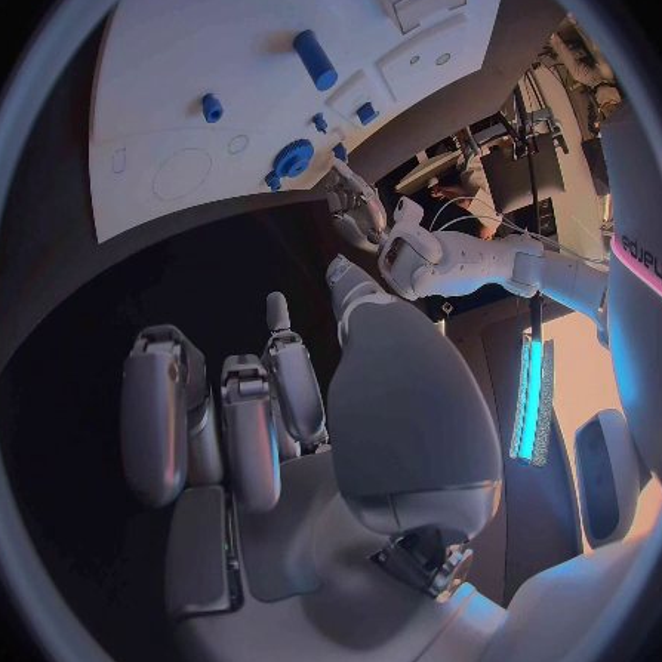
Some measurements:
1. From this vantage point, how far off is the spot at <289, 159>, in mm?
about 233 mm
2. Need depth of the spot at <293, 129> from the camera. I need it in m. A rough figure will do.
about 0.20 m
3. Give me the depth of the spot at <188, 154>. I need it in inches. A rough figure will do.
about 5 in
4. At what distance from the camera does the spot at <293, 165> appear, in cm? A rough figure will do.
about 24 cm
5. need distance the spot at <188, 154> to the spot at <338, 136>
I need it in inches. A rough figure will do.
about 9 in
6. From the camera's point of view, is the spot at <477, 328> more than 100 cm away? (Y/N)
Y
